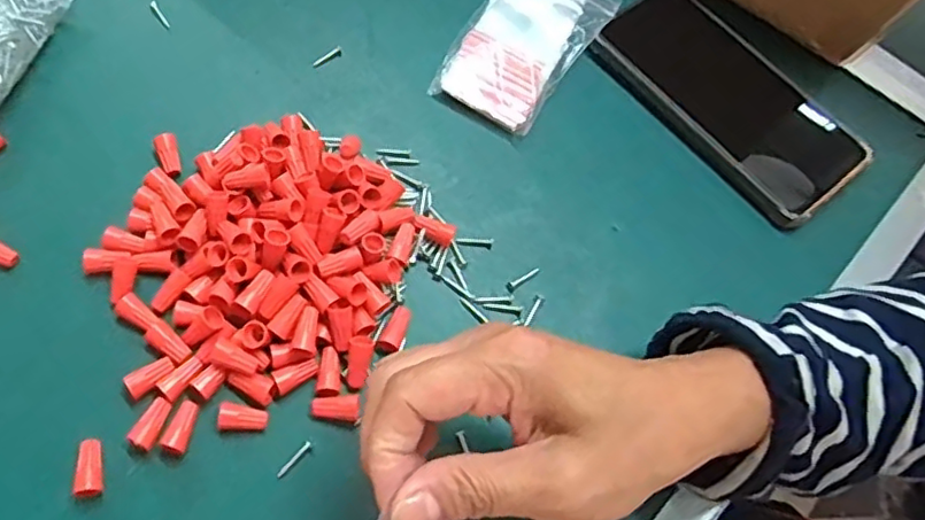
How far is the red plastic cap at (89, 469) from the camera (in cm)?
29.9
